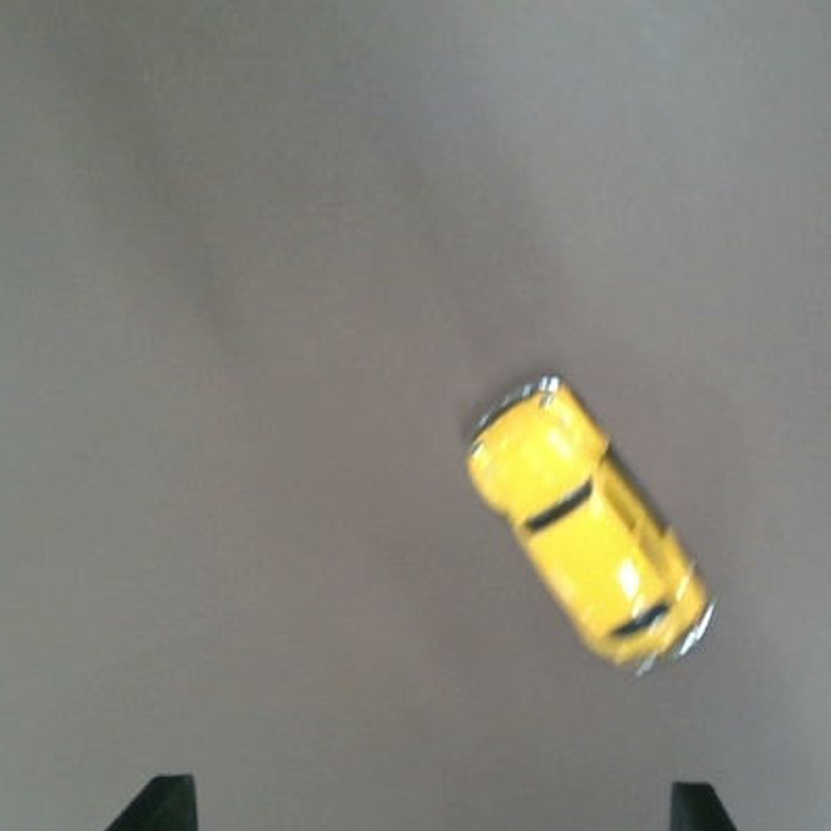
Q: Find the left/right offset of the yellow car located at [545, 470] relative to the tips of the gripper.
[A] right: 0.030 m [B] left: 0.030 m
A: A
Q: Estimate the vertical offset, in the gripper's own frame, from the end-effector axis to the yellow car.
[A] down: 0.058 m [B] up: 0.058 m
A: B
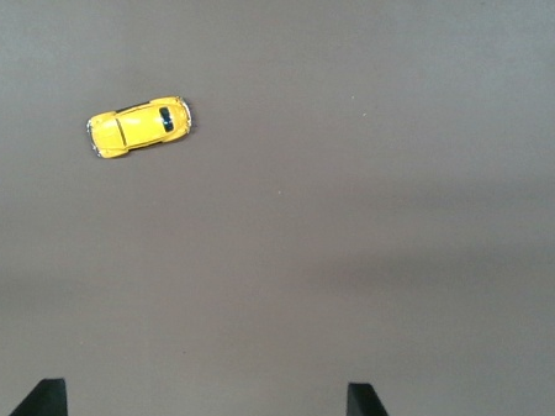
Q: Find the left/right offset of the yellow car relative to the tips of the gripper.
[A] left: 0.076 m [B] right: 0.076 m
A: A
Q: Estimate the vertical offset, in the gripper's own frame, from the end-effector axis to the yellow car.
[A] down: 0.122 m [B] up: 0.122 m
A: B
